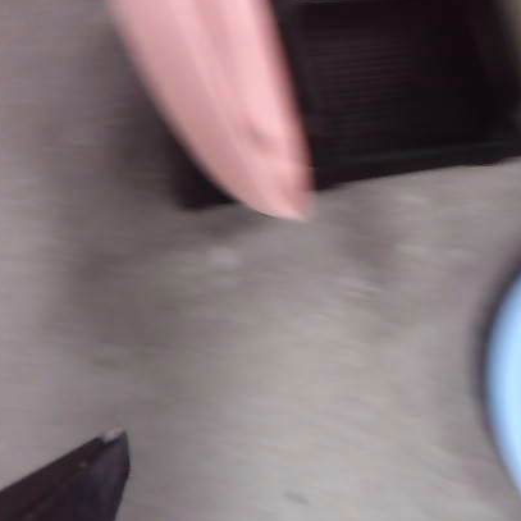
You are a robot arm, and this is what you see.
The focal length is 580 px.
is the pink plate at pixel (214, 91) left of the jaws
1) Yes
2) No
1
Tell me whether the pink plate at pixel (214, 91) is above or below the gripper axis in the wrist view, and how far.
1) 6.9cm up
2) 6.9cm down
1
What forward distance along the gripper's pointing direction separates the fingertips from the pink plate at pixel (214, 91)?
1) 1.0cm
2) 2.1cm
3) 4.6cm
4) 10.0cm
4
